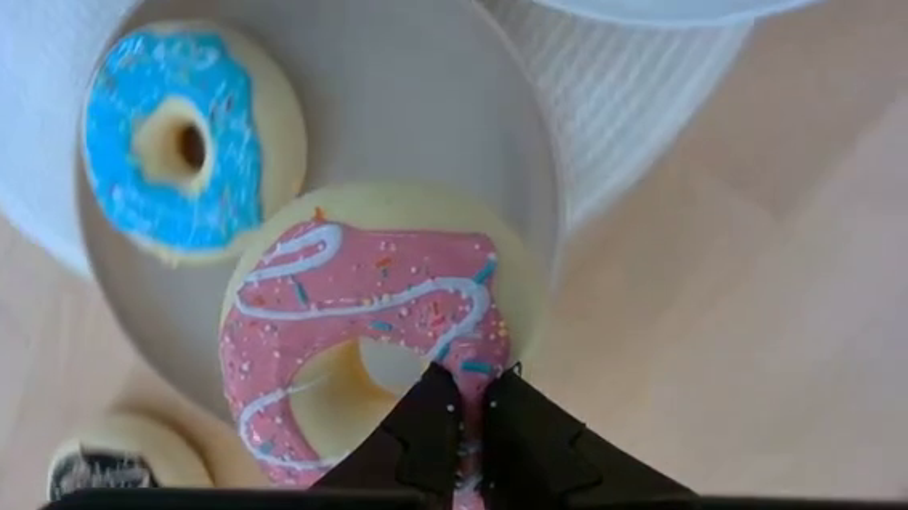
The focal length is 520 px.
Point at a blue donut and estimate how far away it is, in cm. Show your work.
Location: (161, 64)
Opposite edges: (172, 32), (172, 250)
Size in pixels = 250 - 32 = 218 px
Real size ≈ 7.3 cm
Distance = focal length × real size / size in pixels = 520 × 7.3 / 218 = 17.4 cm
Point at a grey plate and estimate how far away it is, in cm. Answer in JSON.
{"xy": [421, 106], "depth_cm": 18.3}
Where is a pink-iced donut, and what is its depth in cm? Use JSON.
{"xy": [350, 275], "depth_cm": 9.7}
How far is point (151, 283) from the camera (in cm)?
22.2
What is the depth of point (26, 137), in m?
0.228
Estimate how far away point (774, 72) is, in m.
0.160
